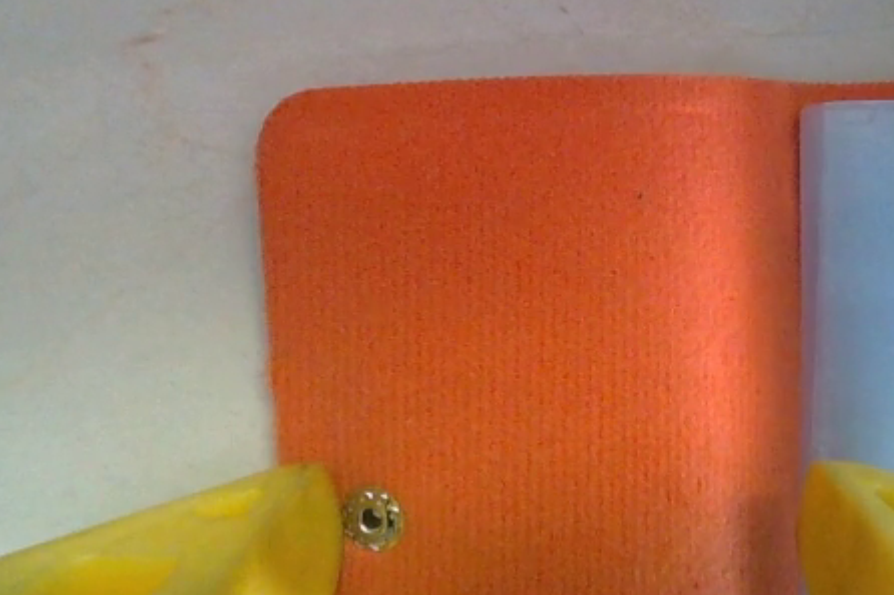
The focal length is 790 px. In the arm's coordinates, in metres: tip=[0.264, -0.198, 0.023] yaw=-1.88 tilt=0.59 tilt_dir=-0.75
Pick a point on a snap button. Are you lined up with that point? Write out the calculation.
Snap button: at (375, 519)
Going straight down, the gripper lands at: (559, 496)
Offset right in the picture: about -0.022 m
Offset up in the picture: about -0.003 m
Picture right, in the arm's axes = (cos(yaw), sin(yaw)) = (cos(-1.88), sin(-1.88)) = (-0.304, -0.953)
Picture up, in the arm's axes = (-sin(yaw), cos(yaw)) = (0.953, -0.304)
Move = offset right * picture right + offset up * picture up = -0.022 * (-0.304, -0.953) + (-0.003) * (0.953, -0.304) = (0.004, 0.022) m
Goal = tip + move = (0.264, -0.198) + (0.004, 0.022) = (0.268, -0.176) m
Distance to move = sqrt(0.004^2 + 0.022^2) = 0.022 m
Lined up (within 0.02 m)? 0.022 >= 0.02, so no
